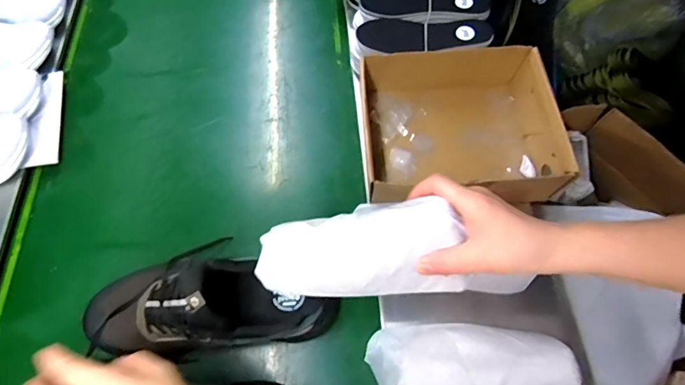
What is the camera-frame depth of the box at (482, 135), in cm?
63.2
